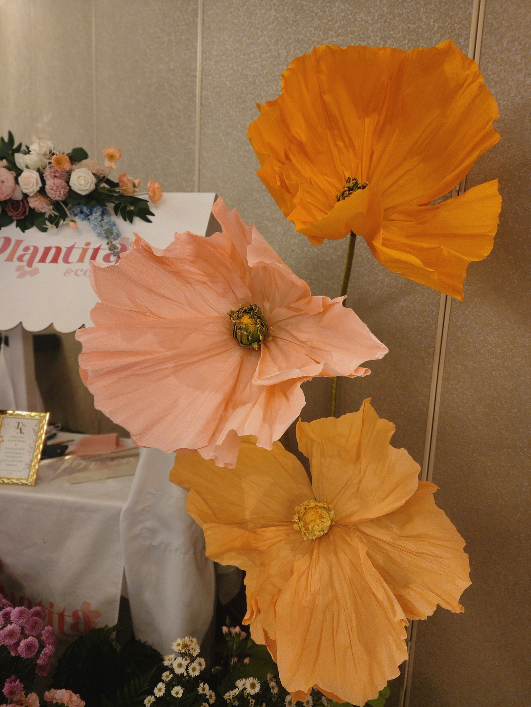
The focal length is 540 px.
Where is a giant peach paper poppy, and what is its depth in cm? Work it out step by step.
Location: (212, 341)
Edge pixels: (84, 347), (373, 336)
Span in pixels = sqrt((373 - 84)**2 + (347 - 336)**2) = 289 px
Physical span ~ 42.0 cm
Distance = focal length * physical span / span in pixels = 540 * 42.0 / 289 = 78.5 cm
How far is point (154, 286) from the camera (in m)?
0.803
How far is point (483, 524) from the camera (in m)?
1.251
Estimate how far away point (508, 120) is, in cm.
111.7
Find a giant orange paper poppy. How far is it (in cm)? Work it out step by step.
Location: (384, 152)
Edge pixels: (286, 71), (492, 245)
Span in pixels = sqrt((492 - 286)**2 + (245 - 71)**2) = 270 px
Physical span ~ 43.3 cm
Distance = focal length * physical span / span in pixels = 540 * 43.3 / 270 = 86.6 cm
